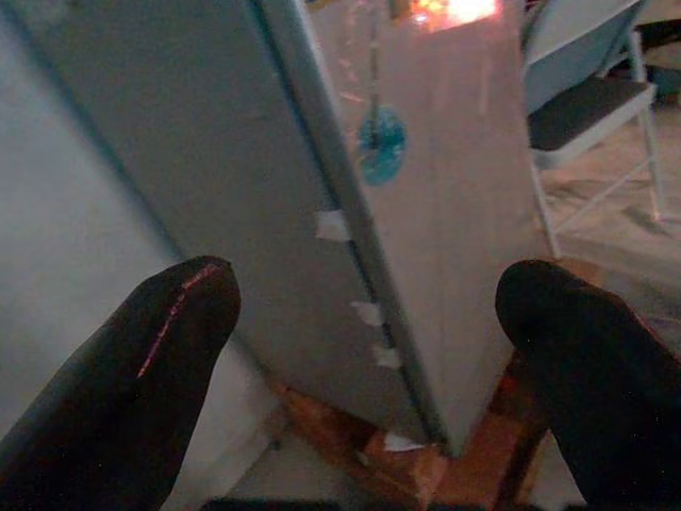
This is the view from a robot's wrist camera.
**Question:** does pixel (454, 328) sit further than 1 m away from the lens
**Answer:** No

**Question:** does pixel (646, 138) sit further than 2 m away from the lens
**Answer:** No

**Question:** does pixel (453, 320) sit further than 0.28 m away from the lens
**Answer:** Yes

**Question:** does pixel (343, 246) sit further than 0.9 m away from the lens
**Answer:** No

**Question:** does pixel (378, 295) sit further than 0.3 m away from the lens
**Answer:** Yes

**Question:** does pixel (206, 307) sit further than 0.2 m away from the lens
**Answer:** No

